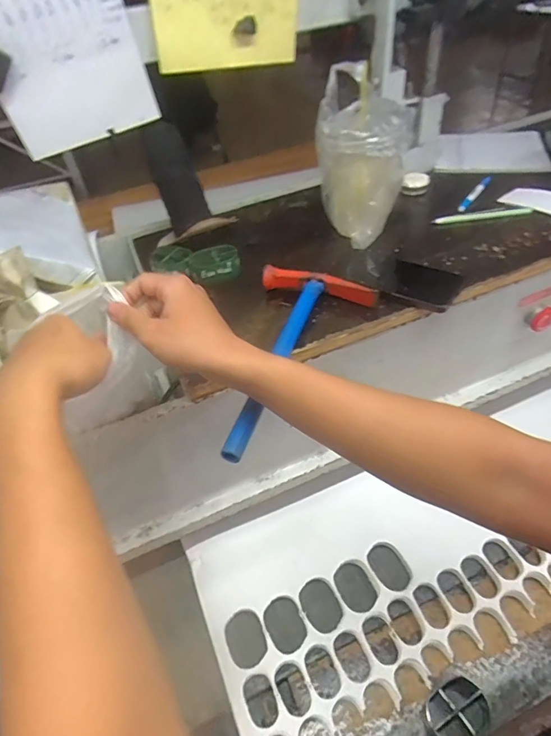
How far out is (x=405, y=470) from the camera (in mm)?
357

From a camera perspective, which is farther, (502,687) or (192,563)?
(192,563)

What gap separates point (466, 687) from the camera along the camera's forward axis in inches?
20.23

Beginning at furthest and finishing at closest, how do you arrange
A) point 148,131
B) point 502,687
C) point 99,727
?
point 148,131, point 502,687, point 99,727

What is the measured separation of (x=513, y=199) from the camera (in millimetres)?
683

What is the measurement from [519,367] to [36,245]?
81.1 centimetres

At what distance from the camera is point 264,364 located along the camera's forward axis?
0.364m

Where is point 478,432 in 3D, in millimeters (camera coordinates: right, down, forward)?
(155, 49, 337)

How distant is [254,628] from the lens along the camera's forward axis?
0.593 m

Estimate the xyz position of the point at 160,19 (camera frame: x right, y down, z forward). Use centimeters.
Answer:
(-15.3, -46.2, 58.7)

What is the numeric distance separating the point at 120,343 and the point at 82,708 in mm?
270

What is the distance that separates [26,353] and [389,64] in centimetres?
68.4

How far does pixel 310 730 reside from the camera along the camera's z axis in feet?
1.673

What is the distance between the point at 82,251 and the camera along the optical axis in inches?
29.21

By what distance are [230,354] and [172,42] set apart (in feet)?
1.674

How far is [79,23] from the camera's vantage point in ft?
1.847

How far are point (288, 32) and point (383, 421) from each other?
63.2cm

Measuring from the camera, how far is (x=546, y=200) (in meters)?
0.659

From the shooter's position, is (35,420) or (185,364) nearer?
(35,420)

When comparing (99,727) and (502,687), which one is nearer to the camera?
(99,727)

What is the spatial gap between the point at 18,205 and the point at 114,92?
0.230 metres

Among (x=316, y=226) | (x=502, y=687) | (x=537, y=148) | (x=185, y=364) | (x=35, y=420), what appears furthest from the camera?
(x=537, y=148)

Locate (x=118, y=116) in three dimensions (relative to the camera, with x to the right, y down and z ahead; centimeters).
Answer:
(-22.8, -36.4, 64.2)
